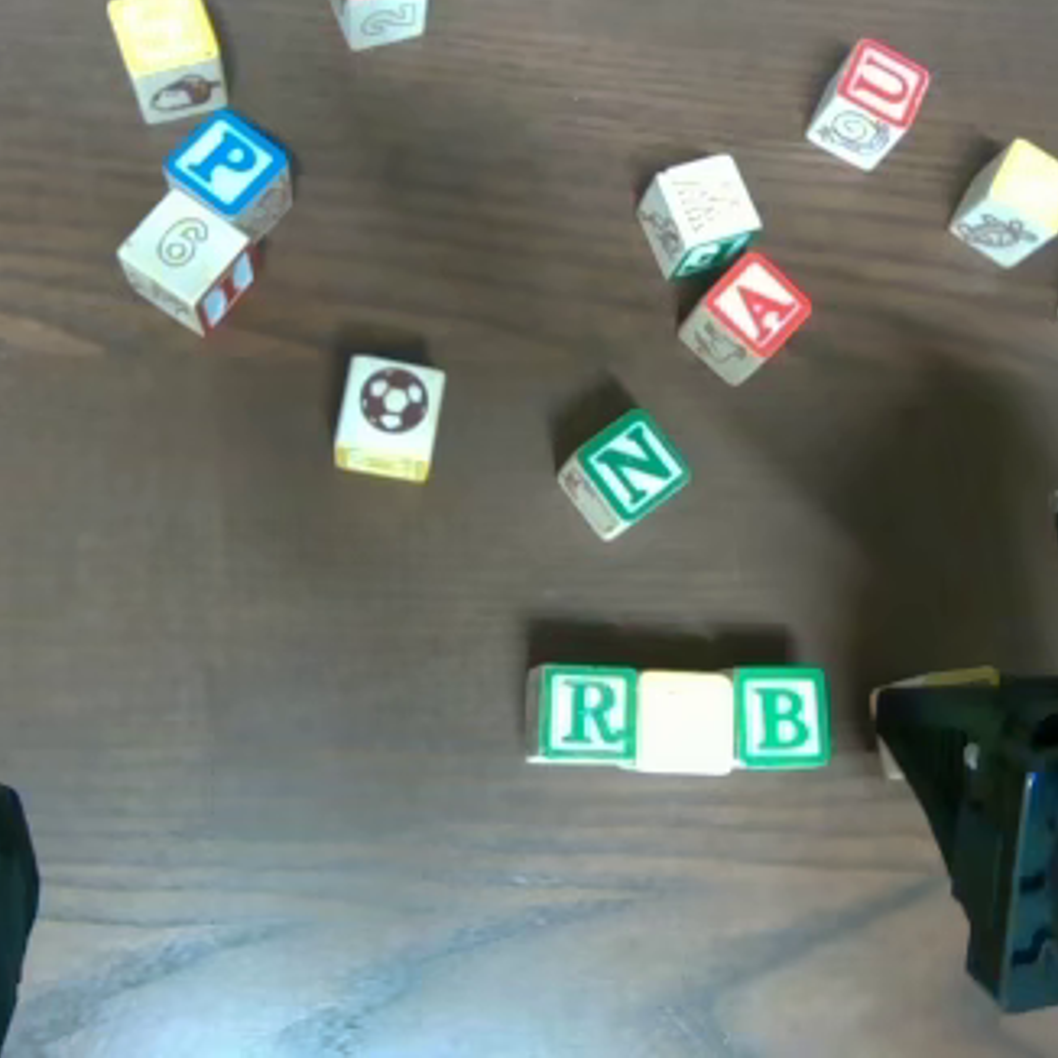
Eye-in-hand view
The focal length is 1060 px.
Q1. As seen in the frame, should the red-faced cube at (754, 309) be carried up or down to reach the block at (160, 17)?
A1. up

Q2. Is the red-faced cube at (754, 309) skinnier than 2 centimetres? Yes or no?
A2. no

Q3. Horizontally in the photo, is the path from the block at (160, 17) to the red-faced cube at (754, 309) to the right or to the left?
A3. right

